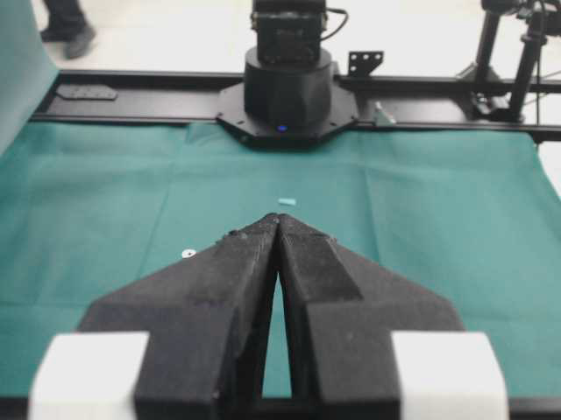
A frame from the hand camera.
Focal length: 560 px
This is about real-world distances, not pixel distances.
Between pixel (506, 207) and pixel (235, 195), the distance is 0.309 m.
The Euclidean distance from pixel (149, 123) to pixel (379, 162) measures 0.314 m.
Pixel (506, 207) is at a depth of 0.634 m.
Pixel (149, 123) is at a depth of 0.762 m.
